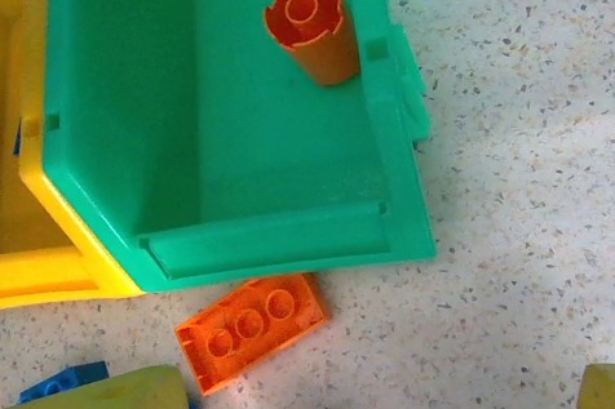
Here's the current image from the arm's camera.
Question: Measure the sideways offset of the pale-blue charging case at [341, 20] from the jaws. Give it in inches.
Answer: not in the image

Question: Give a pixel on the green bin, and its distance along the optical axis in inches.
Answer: [218, 238], 7.3 in

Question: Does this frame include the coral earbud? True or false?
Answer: false

